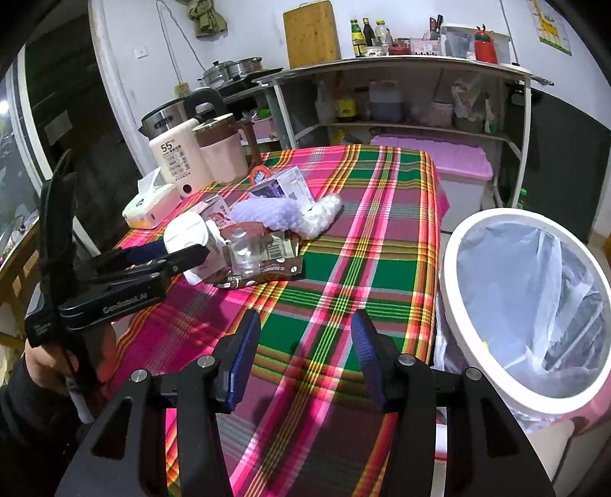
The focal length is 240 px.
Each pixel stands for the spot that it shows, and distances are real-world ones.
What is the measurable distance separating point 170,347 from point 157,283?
9.6 centimetres

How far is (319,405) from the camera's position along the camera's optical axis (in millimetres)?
132

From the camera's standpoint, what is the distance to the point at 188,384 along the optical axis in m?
0.063

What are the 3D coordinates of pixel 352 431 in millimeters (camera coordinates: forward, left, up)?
(114, -30, -107)

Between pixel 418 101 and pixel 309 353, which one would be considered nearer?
pixel 309 353

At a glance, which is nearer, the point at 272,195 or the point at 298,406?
the point at 298,406

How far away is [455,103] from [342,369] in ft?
3.723

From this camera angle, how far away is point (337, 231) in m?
0.255

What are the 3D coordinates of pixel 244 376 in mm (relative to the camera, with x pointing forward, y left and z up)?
(83, 23, -47)

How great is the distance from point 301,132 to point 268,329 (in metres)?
1.080

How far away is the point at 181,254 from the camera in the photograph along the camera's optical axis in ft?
0.574

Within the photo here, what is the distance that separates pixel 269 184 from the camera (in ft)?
0.793

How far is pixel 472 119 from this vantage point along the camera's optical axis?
696mm

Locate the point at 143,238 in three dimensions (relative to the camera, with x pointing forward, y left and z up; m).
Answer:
(0.379, 0.311, 0.036)

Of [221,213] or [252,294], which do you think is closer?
[252,294]

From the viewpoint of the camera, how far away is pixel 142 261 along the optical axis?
0.204 metres

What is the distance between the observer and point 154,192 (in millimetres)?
392

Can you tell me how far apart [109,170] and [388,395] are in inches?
101.61

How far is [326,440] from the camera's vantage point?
0.371 ft

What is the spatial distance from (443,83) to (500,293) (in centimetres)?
112.3

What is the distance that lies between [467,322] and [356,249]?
0.127 m

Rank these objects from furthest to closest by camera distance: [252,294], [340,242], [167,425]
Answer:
[340,242], [252,294], [167,425]

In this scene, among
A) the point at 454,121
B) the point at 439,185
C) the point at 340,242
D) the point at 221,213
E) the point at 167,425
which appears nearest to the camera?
the point at 167,425
